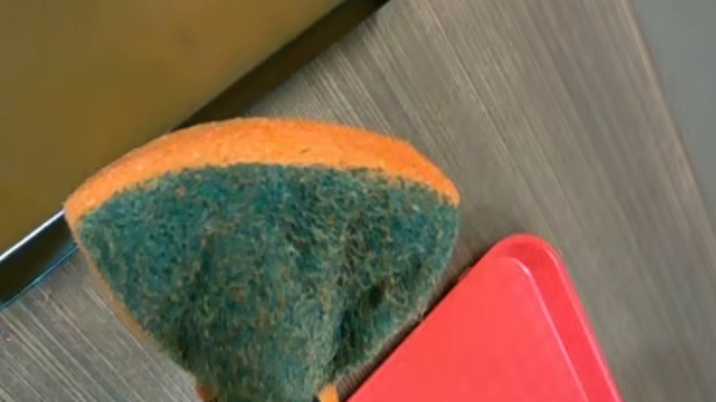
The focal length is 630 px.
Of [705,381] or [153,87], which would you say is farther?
[705,381]

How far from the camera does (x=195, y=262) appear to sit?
7.7cm

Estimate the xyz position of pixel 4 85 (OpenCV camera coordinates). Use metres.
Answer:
(-0.134, -0.044, 0.221)

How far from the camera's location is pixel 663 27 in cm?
47.9

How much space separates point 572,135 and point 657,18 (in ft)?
0.381

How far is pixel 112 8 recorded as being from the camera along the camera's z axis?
0.810ft

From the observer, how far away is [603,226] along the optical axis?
463mm

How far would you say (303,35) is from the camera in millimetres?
300

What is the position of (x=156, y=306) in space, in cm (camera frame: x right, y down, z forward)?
(-2.6, 1.4, 7.8)

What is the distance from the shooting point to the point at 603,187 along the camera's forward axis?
46.2 cm

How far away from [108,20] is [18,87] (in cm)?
4.7

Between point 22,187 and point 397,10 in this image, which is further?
point 397,10

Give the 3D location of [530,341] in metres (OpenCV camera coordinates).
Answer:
(0.106, 0.088, 0.410)

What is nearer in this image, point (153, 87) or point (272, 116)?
point (153, 87)

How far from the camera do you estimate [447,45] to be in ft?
1.215

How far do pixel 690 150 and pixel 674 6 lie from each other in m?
0.119

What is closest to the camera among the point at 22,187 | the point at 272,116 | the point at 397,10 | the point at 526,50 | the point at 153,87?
the point at 22,187

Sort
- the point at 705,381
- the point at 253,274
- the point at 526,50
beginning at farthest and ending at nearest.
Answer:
the point at 705,381 > the point at 526,50 > the point at 253,274

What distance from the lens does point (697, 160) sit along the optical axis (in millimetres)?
526

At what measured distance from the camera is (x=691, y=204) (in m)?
0.535

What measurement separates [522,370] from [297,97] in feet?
0.746

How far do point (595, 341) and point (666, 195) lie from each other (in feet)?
0.489

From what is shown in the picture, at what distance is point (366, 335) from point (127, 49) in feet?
0.680
